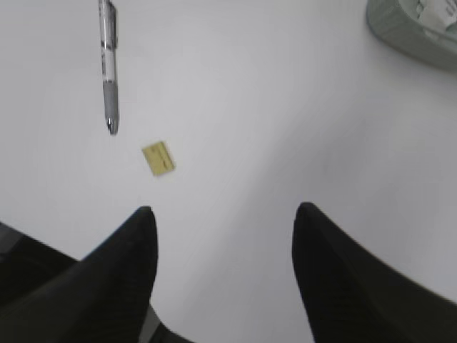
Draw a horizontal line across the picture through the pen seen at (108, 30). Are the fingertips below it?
yes
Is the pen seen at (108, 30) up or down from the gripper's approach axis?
up
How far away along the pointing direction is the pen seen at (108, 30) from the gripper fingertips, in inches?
10.3 in
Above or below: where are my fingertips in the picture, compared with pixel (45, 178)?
below
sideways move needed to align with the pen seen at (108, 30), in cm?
left: 10.7 cm
